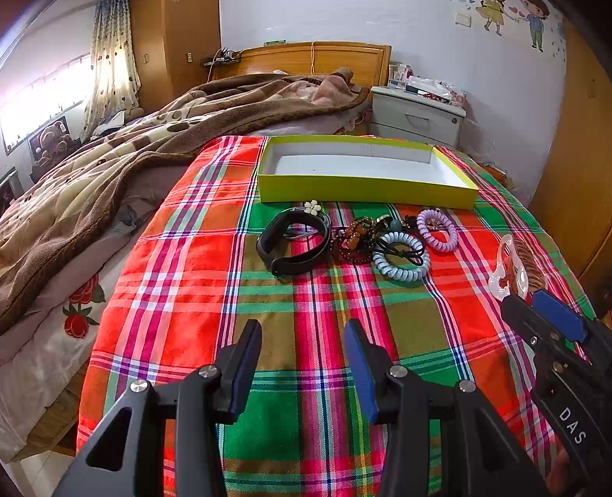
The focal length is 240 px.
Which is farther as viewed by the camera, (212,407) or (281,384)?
(281,384)

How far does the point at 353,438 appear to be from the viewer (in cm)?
9.9

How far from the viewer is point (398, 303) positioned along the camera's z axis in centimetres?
16.6

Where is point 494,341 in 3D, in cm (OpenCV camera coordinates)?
(14.7, 6.9, 13.3)

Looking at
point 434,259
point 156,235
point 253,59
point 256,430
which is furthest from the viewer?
point 253,59

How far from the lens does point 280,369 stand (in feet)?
0.427

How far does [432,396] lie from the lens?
0.064m

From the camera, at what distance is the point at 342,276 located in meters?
0.186

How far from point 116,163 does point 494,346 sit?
815 millimetres

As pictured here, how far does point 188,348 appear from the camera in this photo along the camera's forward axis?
0.445 ft

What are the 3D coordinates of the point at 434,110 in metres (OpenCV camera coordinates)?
(0.502, -0.550, 0.731)

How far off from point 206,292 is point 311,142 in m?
0.285

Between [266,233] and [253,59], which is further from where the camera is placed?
[253,59]

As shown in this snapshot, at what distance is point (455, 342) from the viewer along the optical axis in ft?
0.452

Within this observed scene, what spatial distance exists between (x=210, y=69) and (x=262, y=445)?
2207 millimetres

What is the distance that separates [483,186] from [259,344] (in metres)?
0.430

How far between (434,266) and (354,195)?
4.55 inches

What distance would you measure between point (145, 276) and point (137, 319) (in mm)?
46

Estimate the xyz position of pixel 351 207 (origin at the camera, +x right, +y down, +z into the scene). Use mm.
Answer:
(49, -45, 255)

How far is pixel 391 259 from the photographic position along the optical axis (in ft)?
0.651

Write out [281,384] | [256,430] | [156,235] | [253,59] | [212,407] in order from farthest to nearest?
[253,59]
[156,235]
[281,384]
[256,430]
[212,407]

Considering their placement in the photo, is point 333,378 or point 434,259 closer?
point 333,378

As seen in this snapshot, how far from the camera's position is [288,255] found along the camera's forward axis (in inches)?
7.84
